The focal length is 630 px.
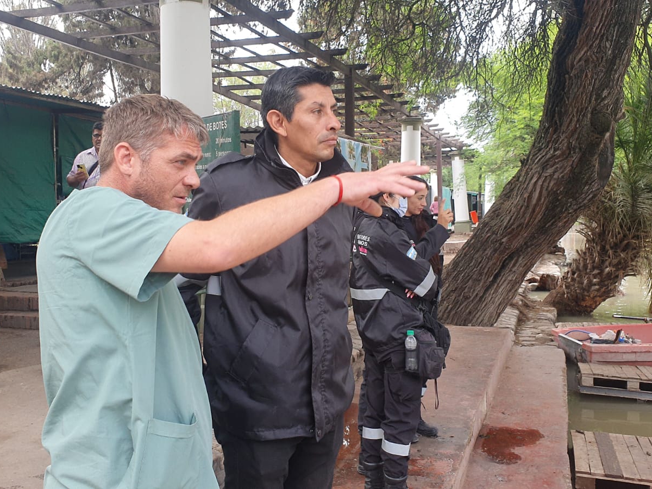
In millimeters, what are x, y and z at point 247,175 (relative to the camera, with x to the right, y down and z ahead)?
(-254, -224, 2023)

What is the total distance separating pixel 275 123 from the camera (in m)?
2.07

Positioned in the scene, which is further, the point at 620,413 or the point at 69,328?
the point at 620,413

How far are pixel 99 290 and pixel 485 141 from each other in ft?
74.6

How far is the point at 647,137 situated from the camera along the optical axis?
10.4m

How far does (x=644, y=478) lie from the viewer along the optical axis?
15.9 ft

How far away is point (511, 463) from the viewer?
420 cm

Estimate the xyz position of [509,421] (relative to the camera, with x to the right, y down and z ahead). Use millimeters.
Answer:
(1449, 1399, 4998)

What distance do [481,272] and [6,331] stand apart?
17.6 feet

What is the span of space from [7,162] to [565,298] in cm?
1042

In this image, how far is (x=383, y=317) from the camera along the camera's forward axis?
3482 mm

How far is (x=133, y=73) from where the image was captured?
15.9 m

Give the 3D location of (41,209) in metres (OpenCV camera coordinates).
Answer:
(-3.95, -0.48, 8.61)

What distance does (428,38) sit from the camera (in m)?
8.07

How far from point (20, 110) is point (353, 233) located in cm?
637

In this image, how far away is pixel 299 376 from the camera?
6.23 feet

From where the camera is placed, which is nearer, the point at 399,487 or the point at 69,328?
the point at 69,328

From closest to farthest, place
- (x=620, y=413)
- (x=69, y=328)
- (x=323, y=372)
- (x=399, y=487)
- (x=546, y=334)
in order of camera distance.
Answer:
(x=69, y=328) → (x=323, y=372) → (x=399, y=487) → (x=620, y=413) → (x=546, y=334)

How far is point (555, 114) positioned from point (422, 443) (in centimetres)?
425

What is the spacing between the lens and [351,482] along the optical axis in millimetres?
3517

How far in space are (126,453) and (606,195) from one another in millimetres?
11309

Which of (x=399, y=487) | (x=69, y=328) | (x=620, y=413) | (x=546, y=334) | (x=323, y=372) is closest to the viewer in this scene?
(x=69, y=328)
